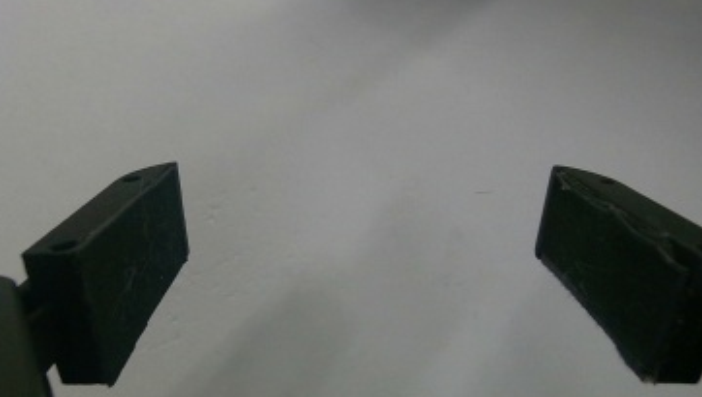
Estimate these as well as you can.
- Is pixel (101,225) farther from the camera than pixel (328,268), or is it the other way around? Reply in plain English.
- Between pixel (101,225) and pixel (328,268), the object deeper in the scene is pixel (328,268).
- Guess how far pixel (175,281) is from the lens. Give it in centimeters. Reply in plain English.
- As far as I can tell, pixel (175,281) is 14.5 cm from the camera.
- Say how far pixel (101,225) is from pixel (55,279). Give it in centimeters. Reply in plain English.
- The straight-line distance between pixel (101,225) and pixel (55,279) is 1.1 cm.
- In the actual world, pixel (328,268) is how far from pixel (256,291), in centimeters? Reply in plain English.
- The actual distance between pixel (328,268) and pixel (256,291) is close to 2.7 cm.
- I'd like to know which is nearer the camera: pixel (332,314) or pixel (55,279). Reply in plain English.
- Comparing how far pixel (332,314) and pixel (55,279) are from the camera, the nearer is pixel (55,279).
